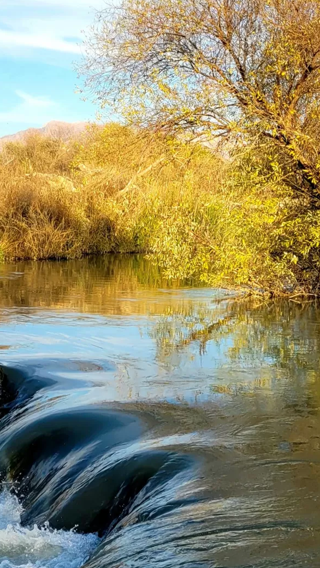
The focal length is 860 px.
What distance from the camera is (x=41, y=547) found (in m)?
6.65

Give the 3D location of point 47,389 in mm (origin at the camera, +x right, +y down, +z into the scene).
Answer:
(-1425, 1337, 10802)

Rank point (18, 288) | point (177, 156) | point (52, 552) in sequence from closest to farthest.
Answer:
point (52, 552)
point (177, 156)
point (18, 288)

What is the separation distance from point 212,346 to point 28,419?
579 centimetres

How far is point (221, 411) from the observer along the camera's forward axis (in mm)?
9365

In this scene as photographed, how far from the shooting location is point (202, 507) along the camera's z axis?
6.15 metres

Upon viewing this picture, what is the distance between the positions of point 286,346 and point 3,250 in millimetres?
26528

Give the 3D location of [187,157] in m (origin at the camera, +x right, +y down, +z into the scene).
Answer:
(0.58, -2.70, 18.64)

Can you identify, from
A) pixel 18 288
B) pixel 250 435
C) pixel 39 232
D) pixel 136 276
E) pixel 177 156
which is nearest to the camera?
pixel 250 435

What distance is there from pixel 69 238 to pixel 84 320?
76.4 ft

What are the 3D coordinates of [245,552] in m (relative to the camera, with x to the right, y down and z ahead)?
(0.53, 1.65, 5.18)

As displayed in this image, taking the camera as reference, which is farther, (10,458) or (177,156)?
(177,156)

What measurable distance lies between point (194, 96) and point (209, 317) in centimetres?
472

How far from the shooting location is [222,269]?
18.3 meters

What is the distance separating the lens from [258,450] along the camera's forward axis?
7690mm

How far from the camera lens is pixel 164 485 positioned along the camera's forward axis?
684 cm

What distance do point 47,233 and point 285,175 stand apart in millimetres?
24249

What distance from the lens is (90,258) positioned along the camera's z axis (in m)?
42.2

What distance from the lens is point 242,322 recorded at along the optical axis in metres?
17.6

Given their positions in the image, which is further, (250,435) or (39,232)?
(39,232)

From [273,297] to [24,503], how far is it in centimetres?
1300

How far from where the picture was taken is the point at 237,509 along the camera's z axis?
607 cm
